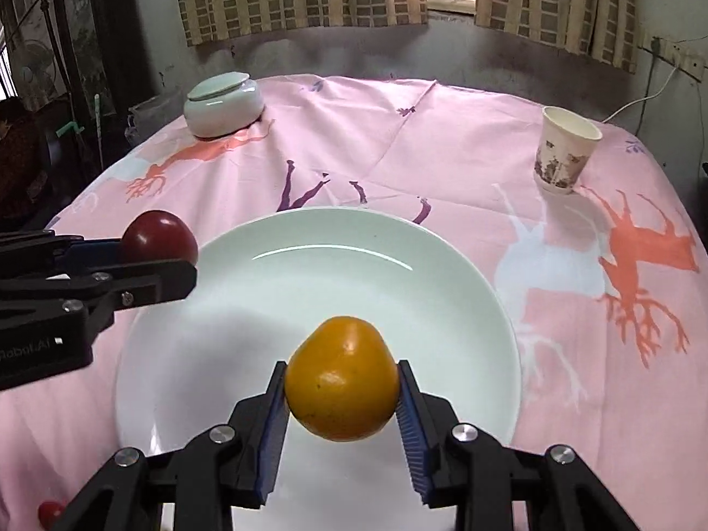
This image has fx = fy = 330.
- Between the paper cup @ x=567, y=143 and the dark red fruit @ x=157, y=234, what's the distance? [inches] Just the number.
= 14.0
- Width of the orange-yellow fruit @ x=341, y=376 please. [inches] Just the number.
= 1.5
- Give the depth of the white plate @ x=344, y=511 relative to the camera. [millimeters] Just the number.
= 152
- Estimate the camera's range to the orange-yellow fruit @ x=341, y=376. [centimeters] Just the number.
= 9.8
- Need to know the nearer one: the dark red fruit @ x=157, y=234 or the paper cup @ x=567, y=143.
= dark red fruit
